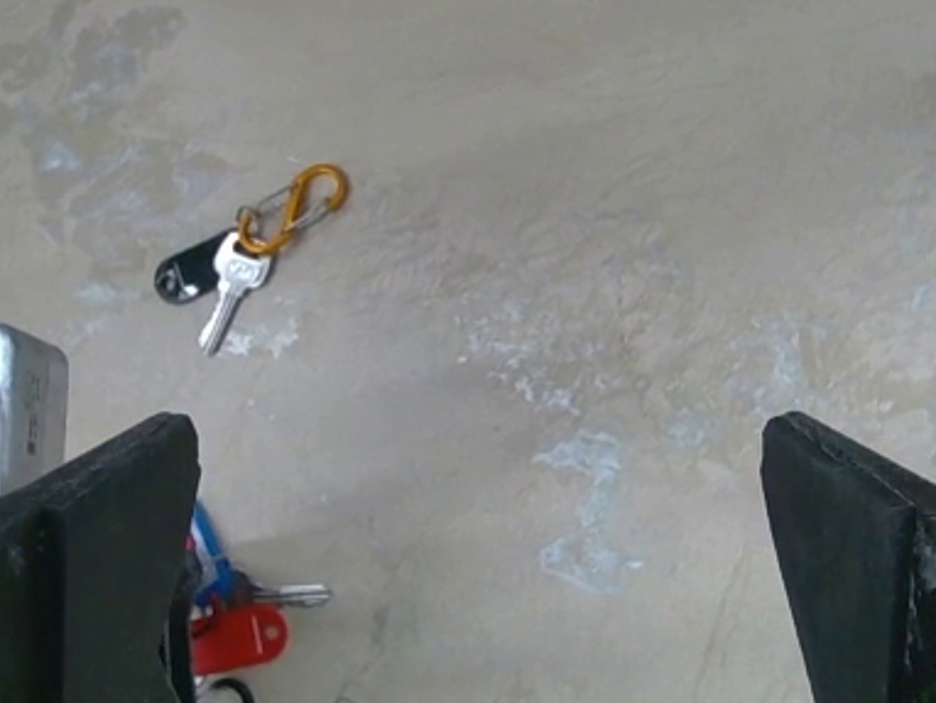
(1) For alignment with the gripper, which side of the frame should the black-tagged key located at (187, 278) be shifted toward?
Solution: Right.
(2) Would going 40 centimetres forward leave the gripper's fingertips short of the black-tagged key?
Solution: No.
